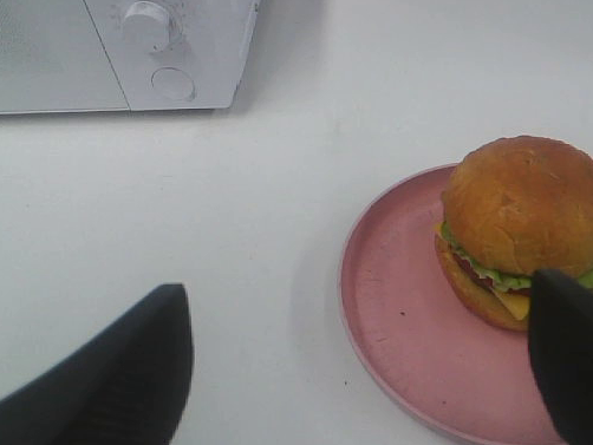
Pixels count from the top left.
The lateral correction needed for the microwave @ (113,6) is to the left.
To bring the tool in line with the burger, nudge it right.
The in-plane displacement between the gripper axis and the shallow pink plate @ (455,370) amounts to 6.9 cm to the right and 18.3 cm down.
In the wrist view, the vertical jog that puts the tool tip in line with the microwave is 2.3 cm up.
